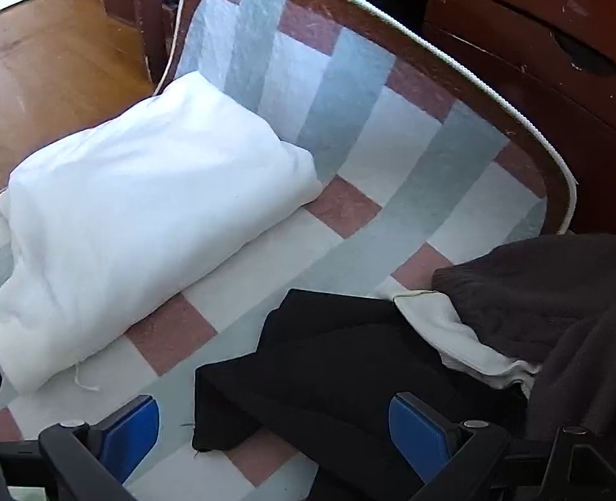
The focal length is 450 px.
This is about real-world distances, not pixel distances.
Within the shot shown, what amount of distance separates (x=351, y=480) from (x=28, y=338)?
289mm

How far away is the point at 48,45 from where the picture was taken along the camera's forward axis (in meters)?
0.822

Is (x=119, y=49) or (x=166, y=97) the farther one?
(x=119, y=49)

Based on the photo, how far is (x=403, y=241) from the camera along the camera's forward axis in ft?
1.600

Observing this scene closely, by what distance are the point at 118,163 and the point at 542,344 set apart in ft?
1.374

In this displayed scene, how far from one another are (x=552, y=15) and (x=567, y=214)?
204 millimetres

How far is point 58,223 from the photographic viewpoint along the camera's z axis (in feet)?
1.251

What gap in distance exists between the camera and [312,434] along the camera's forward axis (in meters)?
0.324

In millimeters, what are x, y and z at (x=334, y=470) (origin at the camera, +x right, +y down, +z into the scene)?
(21, 159, 304)

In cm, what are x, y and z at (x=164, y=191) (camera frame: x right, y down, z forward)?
(-13.3, -5.7, 40.9)

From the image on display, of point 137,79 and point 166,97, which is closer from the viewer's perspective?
point 166,97

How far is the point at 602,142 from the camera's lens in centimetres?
39.5

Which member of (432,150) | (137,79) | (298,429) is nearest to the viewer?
(298,429)

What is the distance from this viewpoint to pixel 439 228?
0.494m

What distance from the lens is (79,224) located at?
0.378m

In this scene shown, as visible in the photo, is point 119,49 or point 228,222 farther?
point 119,49

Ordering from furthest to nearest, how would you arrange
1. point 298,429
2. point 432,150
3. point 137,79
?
point 137,79
point 432,150
point 298,429

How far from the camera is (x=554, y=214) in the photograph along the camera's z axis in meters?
0.434

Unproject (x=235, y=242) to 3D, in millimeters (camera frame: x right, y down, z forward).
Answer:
(-70, -8, 439)

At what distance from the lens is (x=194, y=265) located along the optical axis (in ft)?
1.335

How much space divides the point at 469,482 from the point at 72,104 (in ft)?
2.534

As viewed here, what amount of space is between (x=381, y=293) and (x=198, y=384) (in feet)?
0.648

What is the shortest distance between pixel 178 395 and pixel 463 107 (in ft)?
1.211
